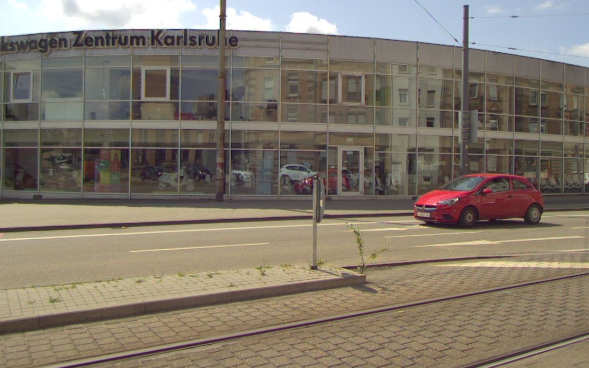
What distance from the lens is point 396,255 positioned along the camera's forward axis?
8531 mm

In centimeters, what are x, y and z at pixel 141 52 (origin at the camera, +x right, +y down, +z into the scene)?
(-690, -566, 2116)

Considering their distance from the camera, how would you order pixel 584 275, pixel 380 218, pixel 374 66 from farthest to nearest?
1. pixel 374 66
2. pixel 380 218
3. pixel 584 275

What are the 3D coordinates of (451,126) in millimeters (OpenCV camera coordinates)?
(7537, -2708, 24052)

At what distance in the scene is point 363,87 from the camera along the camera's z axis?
84.1ft

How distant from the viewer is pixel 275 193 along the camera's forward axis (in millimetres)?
21434

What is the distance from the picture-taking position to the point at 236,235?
11010mm

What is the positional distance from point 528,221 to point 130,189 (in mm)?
15165

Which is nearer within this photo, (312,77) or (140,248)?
(140,248)

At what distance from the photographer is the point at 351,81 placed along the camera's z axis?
2631 cm

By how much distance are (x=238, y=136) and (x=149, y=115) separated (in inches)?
161

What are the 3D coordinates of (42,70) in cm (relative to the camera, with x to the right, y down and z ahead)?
(-1329, -572, 2447)

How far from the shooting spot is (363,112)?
2240cm

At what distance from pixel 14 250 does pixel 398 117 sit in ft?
60.9

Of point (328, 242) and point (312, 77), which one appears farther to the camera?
point (312, 77)

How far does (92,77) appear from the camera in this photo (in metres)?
21.3

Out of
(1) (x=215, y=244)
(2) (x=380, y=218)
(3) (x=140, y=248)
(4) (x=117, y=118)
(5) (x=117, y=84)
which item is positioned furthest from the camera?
(5) (x=117, y=84)

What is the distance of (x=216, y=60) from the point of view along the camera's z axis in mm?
19685

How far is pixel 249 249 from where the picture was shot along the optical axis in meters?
9.05

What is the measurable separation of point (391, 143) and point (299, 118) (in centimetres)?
552

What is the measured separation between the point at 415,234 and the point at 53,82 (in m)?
21.6

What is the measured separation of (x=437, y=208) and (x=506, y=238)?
12.0ft

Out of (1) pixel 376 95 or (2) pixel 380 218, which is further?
(1) pixel 376 95
